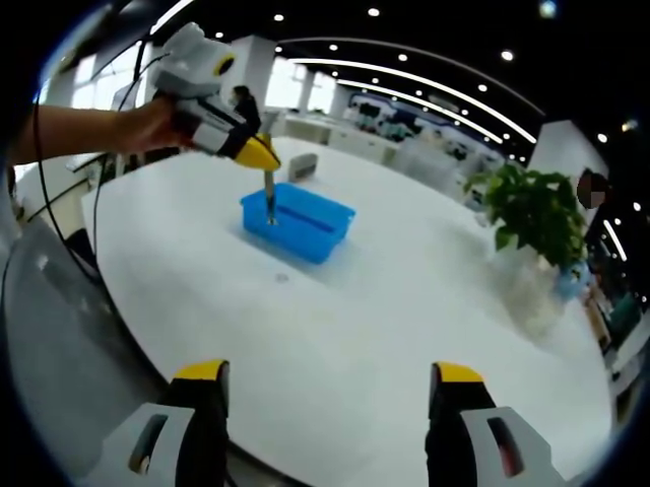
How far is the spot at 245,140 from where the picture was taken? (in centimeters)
17.6 cm
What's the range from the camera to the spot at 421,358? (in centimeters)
23.1 cm
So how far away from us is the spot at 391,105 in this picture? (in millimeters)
3982 mm
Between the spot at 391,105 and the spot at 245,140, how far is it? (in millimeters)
5441 mm
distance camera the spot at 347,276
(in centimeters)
31.9 cm
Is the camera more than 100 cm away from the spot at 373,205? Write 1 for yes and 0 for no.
0
